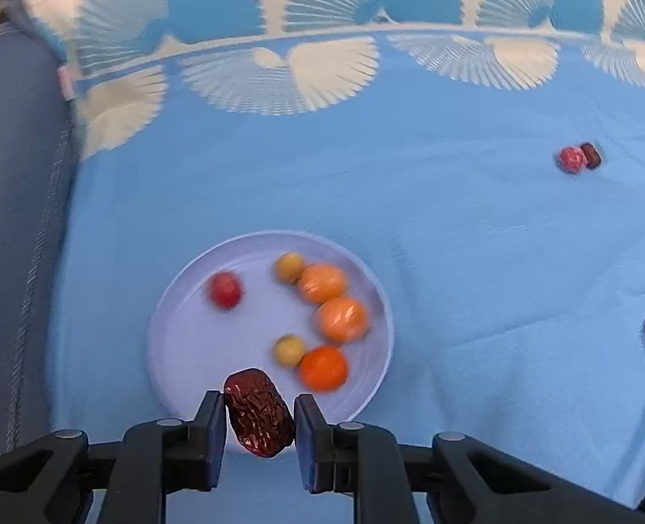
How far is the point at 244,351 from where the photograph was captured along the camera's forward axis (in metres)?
0.37

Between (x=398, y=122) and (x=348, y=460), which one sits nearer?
(x=348, y=460)

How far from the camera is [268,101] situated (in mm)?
567

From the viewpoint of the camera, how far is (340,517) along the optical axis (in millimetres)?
298

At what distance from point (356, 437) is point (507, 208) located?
1.362 ft

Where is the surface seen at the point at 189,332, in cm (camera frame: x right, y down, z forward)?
(-11.4, 6.0, 38.1)

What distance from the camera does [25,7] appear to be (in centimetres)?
47.4

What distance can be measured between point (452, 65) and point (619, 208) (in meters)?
0.30

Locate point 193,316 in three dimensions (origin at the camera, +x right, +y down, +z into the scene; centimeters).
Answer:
(-11.2, 4.7, 39.0)

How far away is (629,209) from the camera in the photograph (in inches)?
17.74

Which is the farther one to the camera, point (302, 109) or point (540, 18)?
point (540, 18)

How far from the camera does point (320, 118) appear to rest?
54.6cm

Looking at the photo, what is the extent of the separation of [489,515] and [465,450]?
29mm

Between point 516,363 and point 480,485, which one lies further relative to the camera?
point 516,363

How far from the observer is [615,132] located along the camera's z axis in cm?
52.1

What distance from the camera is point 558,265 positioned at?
0.42m

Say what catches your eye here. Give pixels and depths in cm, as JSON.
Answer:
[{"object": "wrinkled date", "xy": [258, 421], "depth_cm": 13.4}]

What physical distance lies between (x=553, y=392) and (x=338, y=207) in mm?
271
